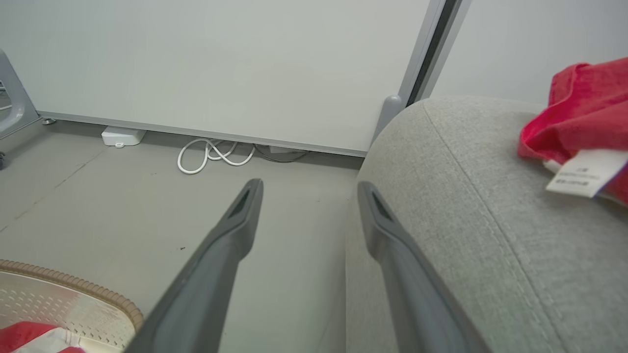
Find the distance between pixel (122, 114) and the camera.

61.3 centimeters.

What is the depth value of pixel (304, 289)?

42.8 centimeters.

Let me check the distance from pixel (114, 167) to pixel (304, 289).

56.6 centimeters.

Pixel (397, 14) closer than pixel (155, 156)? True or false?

True.

